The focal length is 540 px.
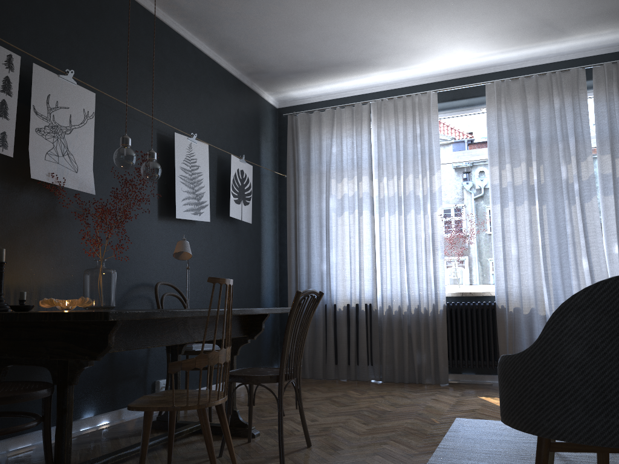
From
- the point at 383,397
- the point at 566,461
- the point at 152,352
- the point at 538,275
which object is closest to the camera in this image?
the point at 566,461

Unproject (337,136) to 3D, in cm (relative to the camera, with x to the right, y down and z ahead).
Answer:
(29, -108, 553)

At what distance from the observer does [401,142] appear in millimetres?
5278

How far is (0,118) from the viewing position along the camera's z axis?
271cm

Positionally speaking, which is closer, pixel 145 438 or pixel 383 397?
pixel 145 438

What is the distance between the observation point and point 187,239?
14.1ft

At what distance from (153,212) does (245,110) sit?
6.10 feet

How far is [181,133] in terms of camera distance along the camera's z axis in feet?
14.1

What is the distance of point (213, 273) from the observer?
464cm

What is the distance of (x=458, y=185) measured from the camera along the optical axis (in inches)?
213

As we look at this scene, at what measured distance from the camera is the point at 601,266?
447 cm

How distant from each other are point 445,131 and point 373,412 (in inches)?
122

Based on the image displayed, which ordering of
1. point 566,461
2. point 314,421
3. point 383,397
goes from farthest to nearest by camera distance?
point 383,397 → point 314,421 → point 566,461

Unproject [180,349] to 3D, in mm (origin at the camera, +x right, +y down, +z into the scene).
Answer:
(-787, 665, 3268)

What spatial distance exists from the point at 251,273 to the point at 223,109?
1.59 m

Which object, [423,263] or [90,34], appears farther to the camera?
[423,263]

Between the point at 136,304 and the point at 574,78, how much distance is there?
4093 millimetres

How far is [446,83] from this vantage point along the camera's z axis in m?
5.34

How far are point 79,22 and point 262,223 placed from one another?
105 inches

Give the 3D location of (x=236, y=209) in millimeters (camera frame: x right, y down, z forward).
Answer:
(-659, -283, 4849)

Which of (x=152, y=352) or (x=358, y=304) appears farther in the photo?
(x=358, y=304)

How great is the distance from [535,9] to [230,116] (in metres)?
2.74

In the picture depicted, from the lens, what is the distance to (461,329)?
4939 millimetres
